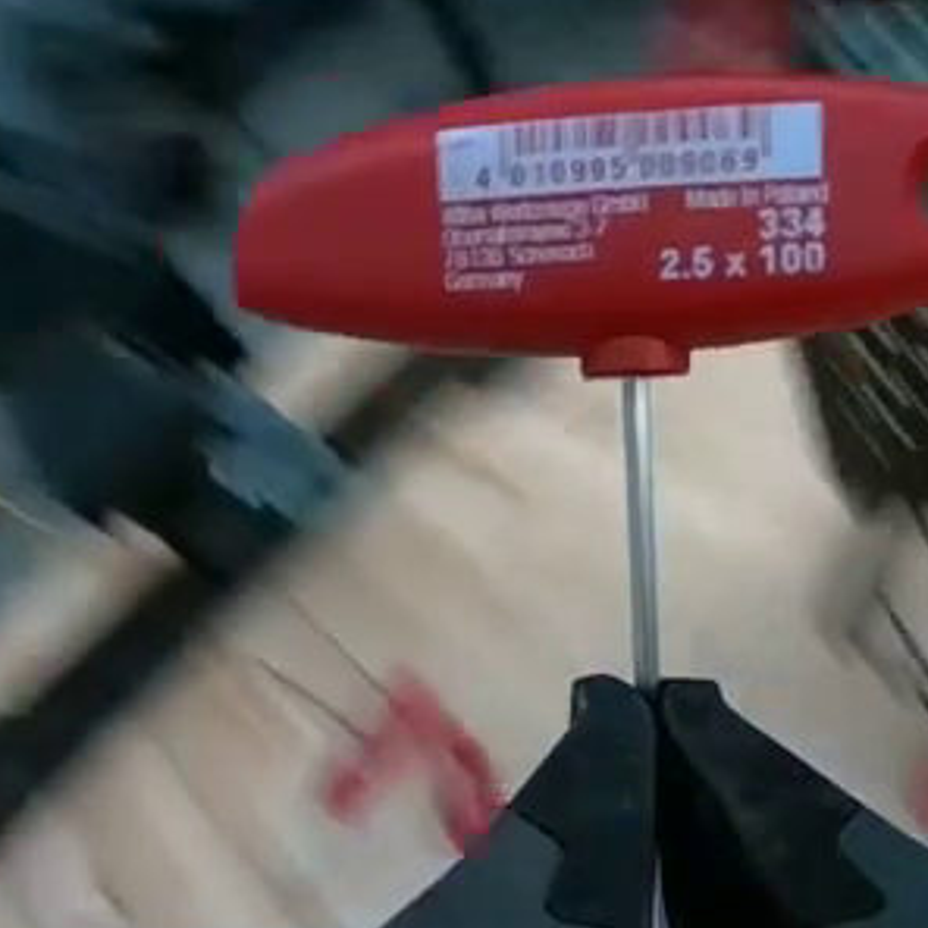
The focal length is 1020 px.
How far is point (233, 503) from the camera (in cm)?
60.5
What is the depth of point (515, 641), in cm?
50.9
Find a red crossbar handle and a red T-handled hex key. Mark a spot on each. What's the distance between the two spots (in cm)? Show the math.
Red crossbar handle: at (478, 217), depth ≈ 10.0 cm
Red T-handled hex key: at (650, 217), depth ≈ 9.8 cm
Gap in the image plane ≈ 1.7 cm
Depth gap = 10.0 − 9.8 = 0.2 cm
Straight-line distance = √(gap in the image plane² + depth gap²) = √(1.7² + 0.2²) = 1.7 cm
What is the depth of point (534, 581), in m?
0.53
